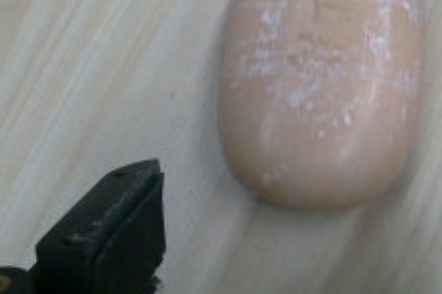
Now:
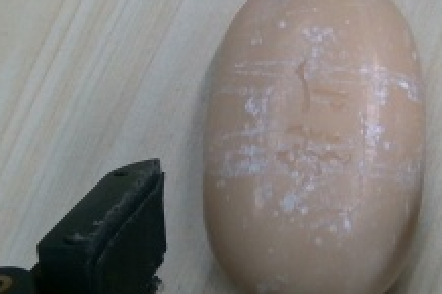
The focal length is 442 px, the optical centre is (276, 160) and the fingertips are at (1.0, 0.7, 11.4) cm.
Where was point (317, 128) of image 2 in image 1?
[325, 36]
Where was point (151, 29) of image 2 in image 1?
out of view
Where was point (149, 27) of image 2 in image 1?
out of view
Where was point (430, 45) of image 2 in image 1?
out of view
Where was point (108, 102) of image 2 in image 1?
[136, 27]
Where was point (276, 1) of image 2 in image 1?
out of view
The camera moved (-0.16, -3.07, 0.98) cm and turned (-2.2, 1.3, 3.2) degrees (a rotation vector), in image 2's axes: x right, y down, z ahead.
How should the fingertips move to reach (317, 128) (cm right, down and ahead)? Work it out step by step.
Match in image 1: (325, 36)
Lens distortion: small
Corrected for the turn = (325, 36) rotated by (2.2, -1.3, -3.2) degrees = (308, 15)
Disparity in y = 15 - 128 = -113 px
Pixels from centre = 15 - 160 = -145 px
Depth = (focal length * move down - pixels from centre * move ahead) / disparity = (442 * (-3.07) - (-145) * 0.98) / (-113) = (-1356.94 - (-142.1)) / (-113) = -1214.84 / (-113) = 10.8 cm
Right of the camera = (x - centre x) * depth / focal length = (317 - 276) * 10.8 / 442 = 1.0 cm
Down from the camera = (y - centre y) * depth / focal length = (128 - 160) * 10.8 / 442 = -0.8 cm
From the fingertips = (right, down, depth) - fingertips = (1.0, -0.8, 10.8) - (1.0, 0.7, 11.4) = (0.0, -1.5, -0.6) cm
If I closed now, would that point be between the fingertips? maybe
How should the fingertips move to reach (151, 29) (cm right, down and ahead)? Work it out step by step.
Match in image 1: out of view, so can't triangulate
Depth: about 14.4 cm
Right of the camera = (x - centre x) * depth / focal length = (151 - 276) * 14.4 / 442 = -4.1 cm
Down from the camera = (y - centre y) * depth / focal length = (29 - 160) * 14.4 / 442 = -4.3 cm
From the fingertips = (right, down, depth) - fingertips = (-4.1, -4.3, 14.4) - (1.0, 0.7, 11.4) = (-5.1, -5.0, 3.0) cm
If I closed now, would that point be between the fingertips? no
